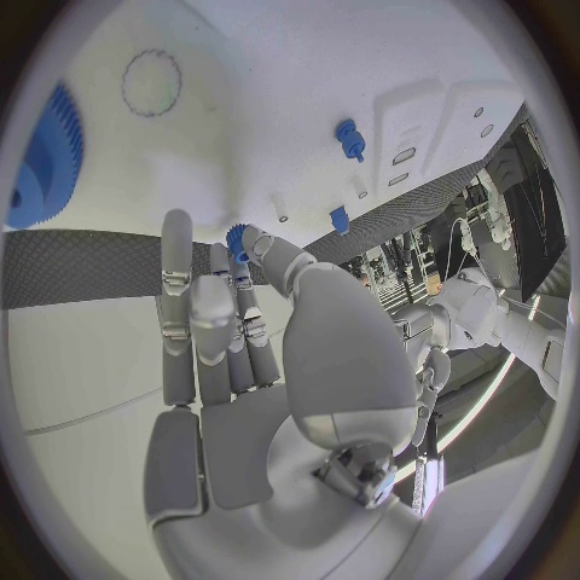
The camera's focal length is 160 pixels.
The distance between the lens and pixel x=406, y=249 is 58 centimeters.
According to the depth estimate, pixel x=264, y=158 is 9 centimeters from the camera.
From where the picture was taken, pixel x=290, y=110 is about 6 centimeters away.
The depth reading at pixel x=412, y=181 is 15 centimeters.
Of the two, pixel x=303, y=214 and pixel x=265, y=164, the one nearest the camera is pixel x=265, y=164.
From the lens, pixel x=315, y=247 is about 30 centimeters away.
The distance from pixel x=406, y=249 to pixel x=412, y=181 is 56 centimeters.
